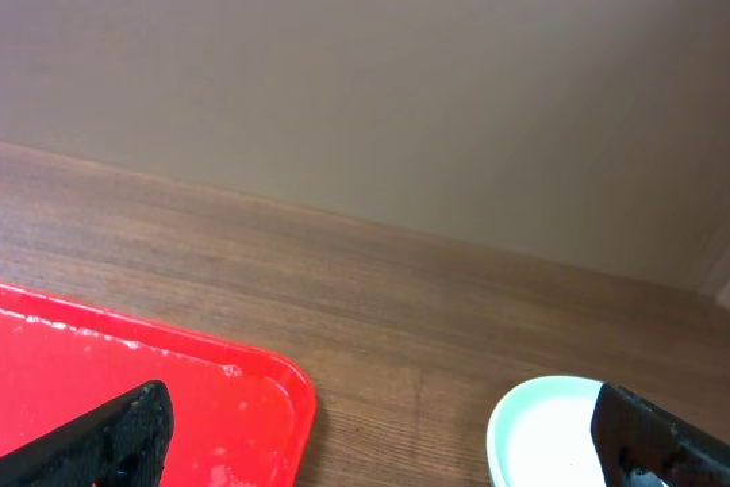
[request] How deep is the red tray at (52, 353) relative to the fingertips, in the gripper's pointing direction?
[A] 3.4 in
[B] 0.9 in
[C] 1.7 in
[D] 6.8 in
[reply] [D]
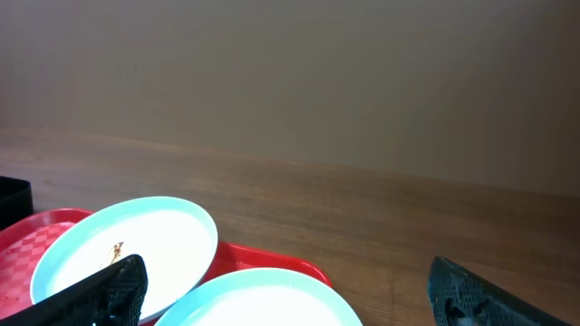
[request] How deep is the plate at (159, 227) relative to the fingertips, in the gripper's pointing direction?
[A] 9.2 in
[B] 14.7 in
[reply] [A]
